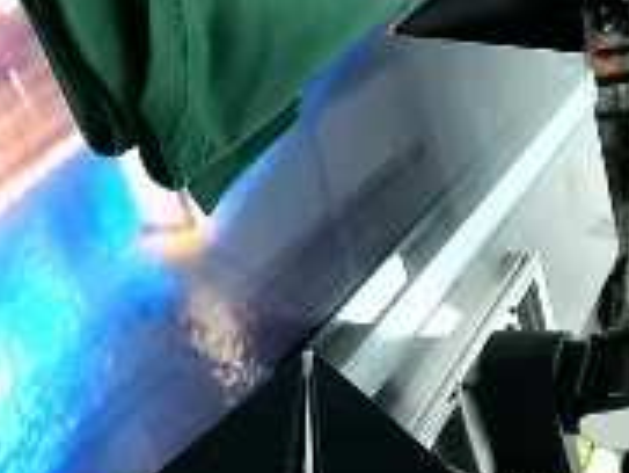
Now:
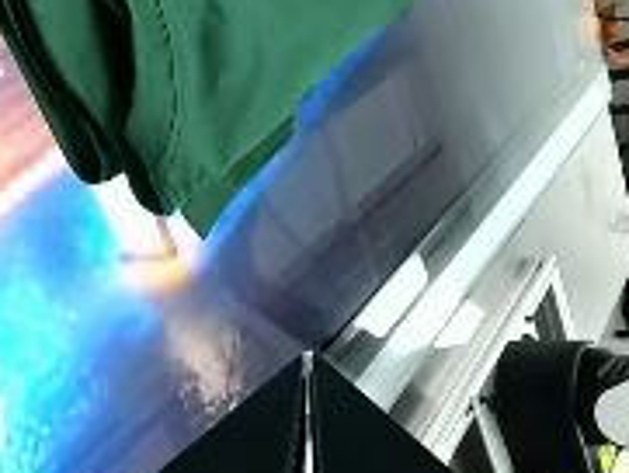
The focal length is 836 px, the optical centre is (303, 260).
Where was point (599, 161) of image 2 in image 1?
[583, 163]
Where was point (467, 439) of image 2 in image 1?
[449, 426]
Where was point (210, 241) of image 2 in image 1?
[213, 219]
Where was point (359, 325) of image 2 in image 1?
[350, 310]
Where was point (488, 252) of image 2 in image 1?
[474, 245]
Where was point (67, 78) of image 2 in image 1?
[80, 57]
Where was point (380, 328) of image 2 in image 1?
[369, 315]
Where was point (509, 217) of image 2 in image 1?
[495, 212]
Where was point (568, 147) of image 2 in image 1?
[553, 147]
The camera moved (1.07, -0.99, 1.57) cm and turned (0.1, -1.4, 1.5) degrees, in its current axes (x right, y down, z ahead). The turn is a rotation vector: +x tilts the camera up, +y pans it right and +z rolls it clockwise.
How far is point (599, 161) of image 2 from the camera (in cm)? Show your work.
Match in image 1: (583, 163)
Lens distortion: small
Corrected for the turn = (583, 163) rotated by (-0.1, 1.4, -1.5) degrees = (603, 156)
Shift in y = 156 - 161 = -5 px, too small to triangulate
Estimated depth ≈ 107.5 cm
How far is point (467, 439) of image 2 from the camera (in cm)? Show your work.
Match in image 1: (449, 426)
Lens distortion: small
Corrected for the turn = (449, 426) rotated by (-0.1, 1.4, -1.5) degrees = (475, 424)
Shift in y = 424 - 439 = -15 px
Pixels from centre = 424 - 260 = 164 px
Depth = (focal length * move down - pixels from centre * move ahead) / shift = (836 * (-0.99) - 164 * 1.57) / (-15) = (-827.64 - 257.48) / (-15) = -1085.12 / (-15) = 72.3 cm
